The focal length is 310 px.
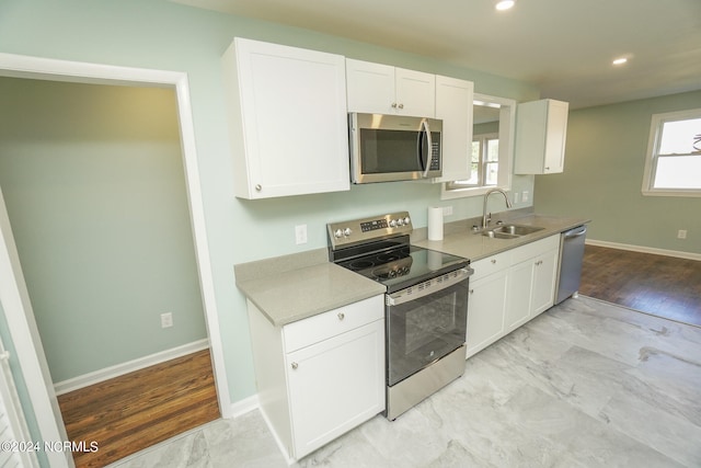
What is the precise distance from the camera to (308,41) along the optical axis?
77.0 inches

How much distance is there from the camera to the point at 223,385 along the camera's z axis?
6.43ft

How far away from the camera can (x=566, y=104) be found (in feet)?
11.0

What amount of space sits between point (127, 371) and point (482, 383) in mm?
2739

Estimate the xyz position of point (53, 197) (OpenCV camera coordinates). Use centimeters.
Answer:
(-200, -24, 208)

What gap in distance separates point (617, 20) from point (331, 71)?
6.37 feet

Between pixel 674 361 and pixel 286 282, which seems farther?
pixel 674 361

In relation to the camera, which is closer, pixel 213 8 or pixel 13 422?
pixel 13 422

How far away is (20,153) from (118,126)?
22.3 inches

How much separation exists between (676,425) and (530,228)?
1748 millimetres

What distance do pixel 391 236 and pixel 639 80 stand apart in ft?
12.2

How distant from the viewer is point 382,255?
2287 millimetres

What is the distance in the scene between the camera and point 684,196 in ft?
15.2

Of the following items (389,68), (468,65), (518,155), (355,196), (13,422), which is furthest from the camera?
(518,155)

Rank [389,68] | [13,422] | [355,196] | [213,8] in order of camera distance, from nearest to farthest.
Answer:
[13,422] → [213,8] → [389,68] → [355,196]

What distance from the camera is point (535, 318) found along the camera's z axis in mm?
3062

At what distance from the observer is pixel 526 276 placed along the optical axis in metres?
2.70

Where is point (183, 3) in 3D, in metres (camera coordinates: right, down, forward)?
(-0.85, -1.17, 1.57)

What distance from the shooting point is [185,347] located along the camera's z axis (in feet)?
8.81

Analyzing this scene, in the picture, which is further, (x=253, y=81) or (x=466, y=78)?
(x=466, y=78)

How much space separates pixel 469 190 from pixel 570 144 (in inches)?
161

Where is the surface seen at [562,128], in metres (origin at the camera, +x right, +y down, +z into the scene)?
(2.34, -1.16, 3.41)

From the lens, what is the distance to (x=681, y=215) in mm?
4668
